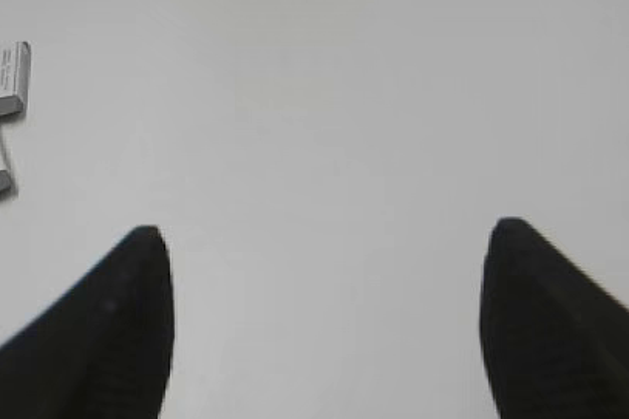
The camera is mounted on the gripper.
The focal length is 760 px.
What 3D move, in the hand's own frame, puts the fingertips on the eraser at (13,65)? 18.3cm left; 8.4cm down; 33.4cm forward
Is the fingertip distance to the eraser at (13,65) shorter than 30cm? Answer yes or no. no
